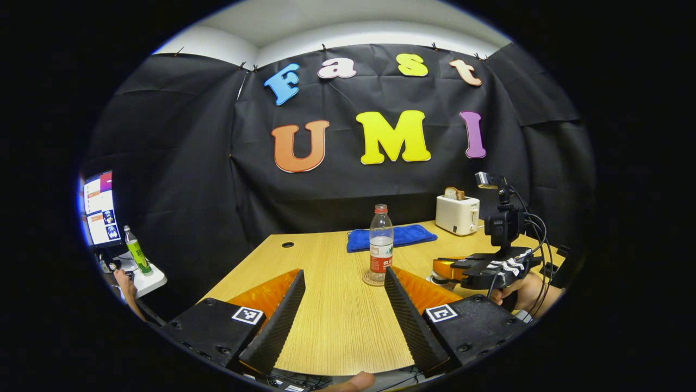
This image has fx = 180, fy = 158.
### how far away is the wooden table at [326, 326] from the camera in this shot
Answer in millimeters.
234

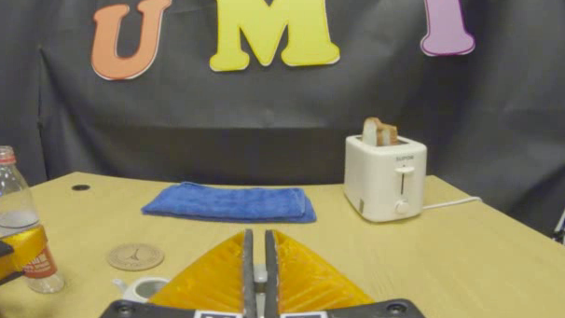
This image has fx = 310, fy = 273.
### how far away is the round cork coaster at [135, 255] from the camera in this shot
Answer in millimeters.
435

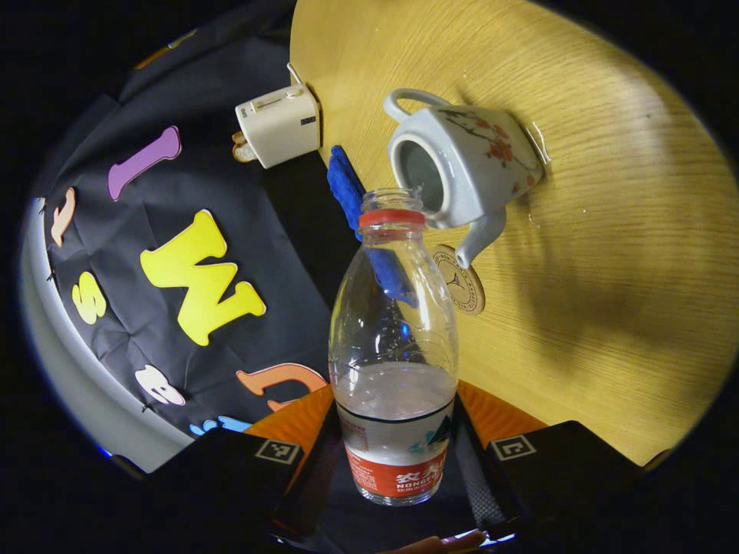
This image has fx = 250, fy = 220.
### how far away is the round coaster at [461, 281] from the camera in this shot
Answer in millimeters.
262

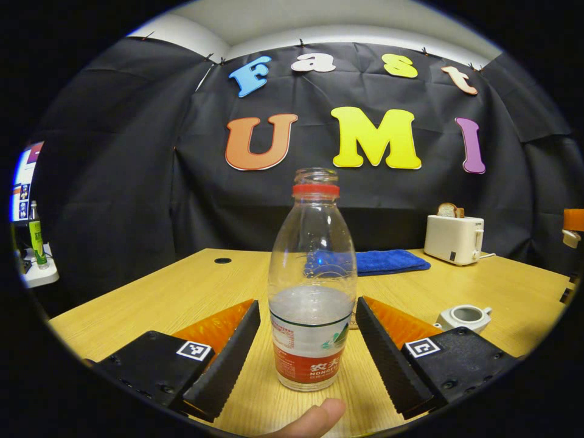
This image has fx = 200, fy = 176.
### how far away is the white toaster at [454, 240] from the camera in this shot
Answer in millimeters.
408

